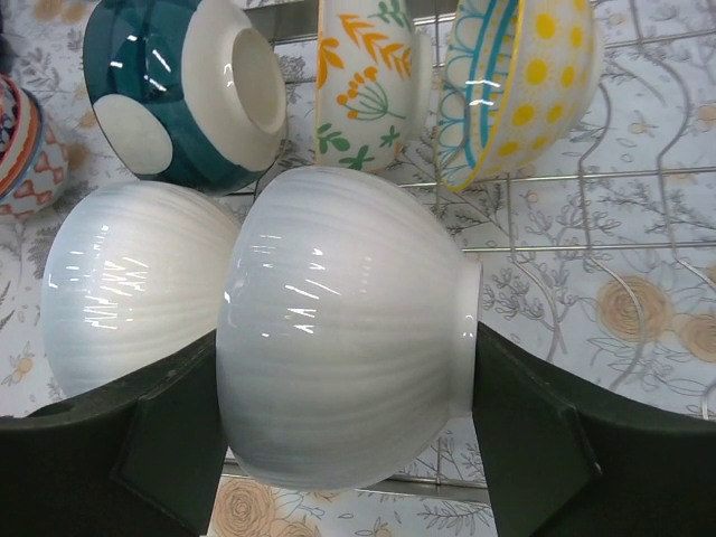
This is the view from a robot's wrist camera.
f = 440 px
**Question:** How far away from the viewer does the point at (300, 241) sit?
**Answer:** 0.117 m

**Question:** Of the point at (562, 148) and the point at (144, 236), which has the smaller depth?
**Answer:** the point at (144, 236)

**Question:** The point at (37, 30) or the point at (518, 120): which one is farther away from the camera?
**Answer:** the point at (37, 30)

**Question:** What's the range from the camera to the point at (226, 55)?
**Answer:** 0.211 m

